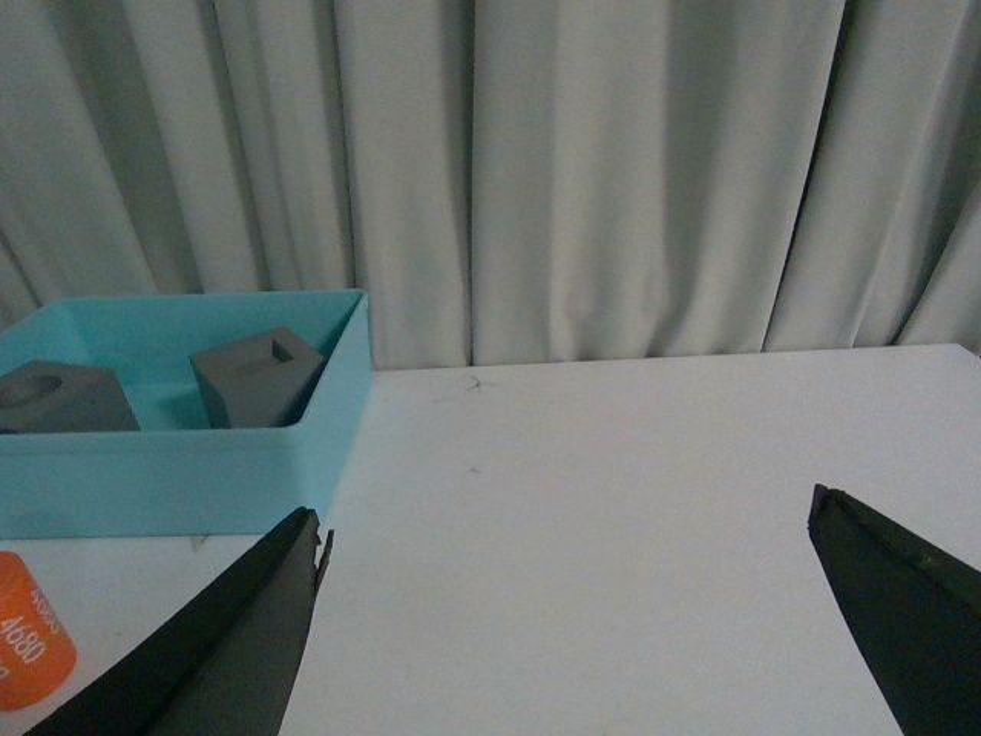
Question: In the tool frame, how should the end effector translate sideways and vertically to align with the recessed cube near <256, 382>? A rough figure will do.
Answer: Left 8 inches; down 7 inches

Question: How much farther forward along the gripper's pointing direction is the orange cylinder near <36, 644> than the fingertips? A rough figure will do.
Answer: ~6 inches

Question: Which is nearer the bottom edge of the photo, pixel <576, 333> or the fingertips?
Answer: The fingertips

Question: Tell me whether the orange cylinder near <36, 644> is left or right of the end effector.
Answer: Left

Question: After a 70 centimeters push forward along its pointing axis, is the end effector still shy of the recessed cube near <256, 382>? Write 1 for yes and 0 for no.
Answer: 0

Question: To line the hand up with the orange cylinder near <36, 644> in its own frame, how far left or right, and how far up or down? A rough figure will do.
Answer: Left 10 inches; down 9 inches

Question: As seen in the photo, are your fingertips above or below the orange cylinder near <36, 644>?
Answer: Above

